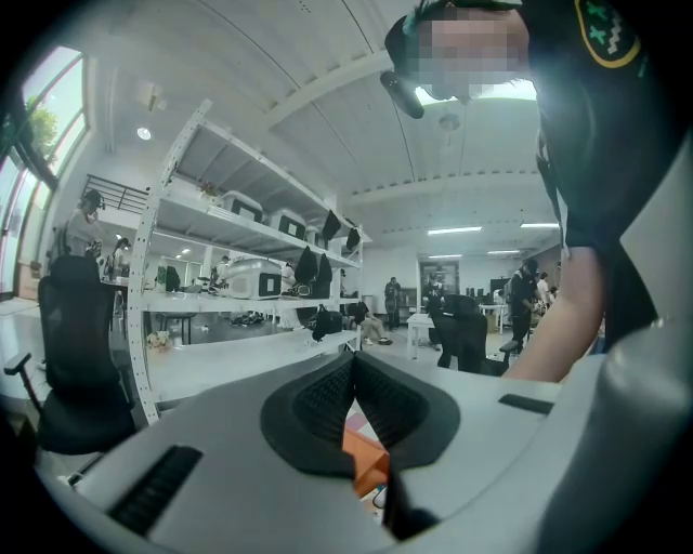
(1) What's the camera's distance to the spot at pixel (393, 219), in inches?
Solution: About 147.9in
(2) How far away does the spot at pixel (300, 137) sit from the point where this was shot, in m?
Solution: About 1.602m
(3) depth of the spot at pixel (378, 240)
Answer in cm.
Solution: About 505.5cm
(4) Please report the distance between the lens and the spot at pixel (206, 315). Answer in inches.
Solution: About 127.4in
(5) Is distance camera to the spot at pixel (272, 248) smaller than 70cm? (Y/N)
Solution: N
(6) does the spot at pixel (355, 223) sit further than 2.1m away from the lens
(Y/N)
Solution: Y
